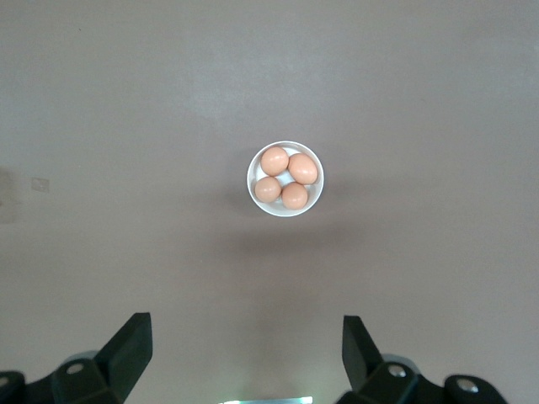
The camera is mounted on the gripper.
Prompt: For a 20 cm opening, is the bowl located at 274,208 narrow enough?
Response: Yes.

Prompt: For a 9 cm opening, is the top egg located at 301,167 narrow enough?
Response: Yes.

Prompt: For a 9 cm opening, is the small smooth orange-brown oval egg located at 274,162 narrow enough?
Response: Yes.

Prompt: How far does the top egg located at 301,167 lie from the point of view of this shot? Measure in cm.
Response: 50.3 cm.

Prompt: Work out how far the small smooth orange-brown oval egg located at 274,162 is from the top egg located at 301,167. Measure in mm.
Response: 44 mm.

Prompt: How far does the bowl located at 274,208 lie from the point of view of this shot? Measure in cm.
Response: 52.1 cm.

